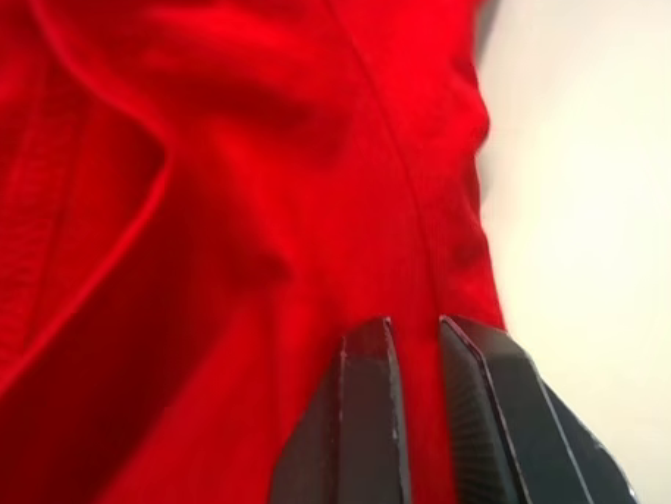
Between point [536, 403] and point [285, 343], the nearer to the camera turns out to be point [536, 403].
The distance from the camera to point [488, 310] is 4.0 in.
The picture puts point [332, 16] at a depth of 5.2 in.
The range from the camera to point [414, 118] is 4.7 in.
The real-world distance between point [414, 118] and point [332, 16] is approximately 1.3 in.
